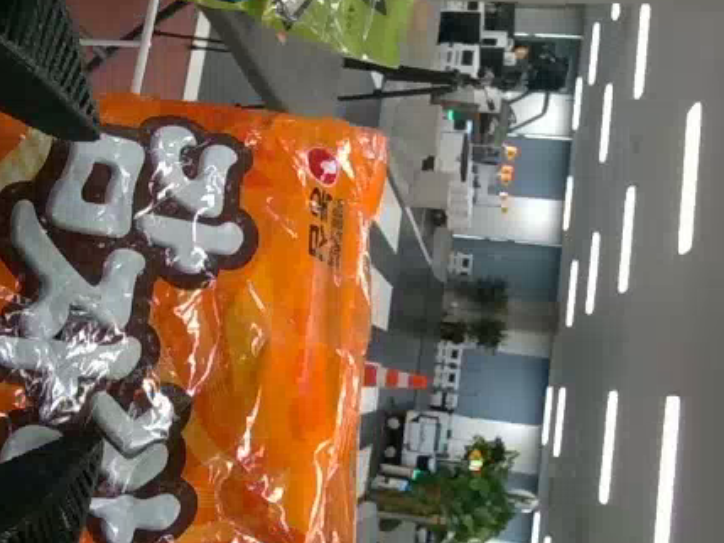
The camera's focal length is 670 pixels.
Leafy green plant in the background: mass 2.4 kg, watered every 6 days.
Estimate depth: the spot at 184,334. Give it in cm. Return JSON. -> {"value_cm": 18.4}
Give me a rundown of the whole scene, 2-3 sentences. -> A black gripper is at a shiny orange snack bag with Korean lettering, and part of a green package shows nearby. Behind it is a large indoor space with a traffic cone, green plants and assorted equipment. The view is turned sideways, so the grey ceiling with its strip lights is on the right.
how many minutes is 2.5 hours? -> 2.5 hours is 150 minutes.
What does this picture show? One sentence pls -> A sideways close-up of an orange snack bag at a black gripper, with a big indoor workspace behind it.
What is the direct line distance between the spot at 235,530 and the orange bag at 267,373? Give it in cm. Return JSON. -> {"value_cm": 4.5}
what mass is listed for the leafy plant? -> The leafy plant's listed mass is 2.4 kg.
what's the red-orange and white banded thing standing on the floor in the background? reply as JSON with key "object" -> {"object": "traffic cone"}
